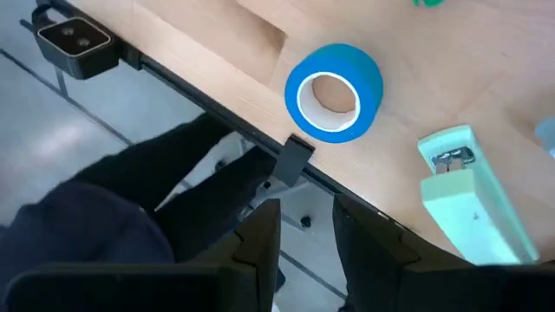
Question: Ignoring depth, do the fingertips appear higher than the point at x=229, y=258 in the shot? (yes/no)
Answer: yes

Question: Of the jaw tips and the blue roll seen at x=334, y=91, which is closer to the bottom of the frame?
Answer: the jaw tips

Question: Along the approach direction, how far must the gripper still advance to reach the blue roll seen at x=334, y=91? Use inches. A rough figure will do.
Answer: 5 inches

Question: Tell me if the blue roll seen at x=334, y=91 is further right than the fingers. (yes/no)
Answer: yes

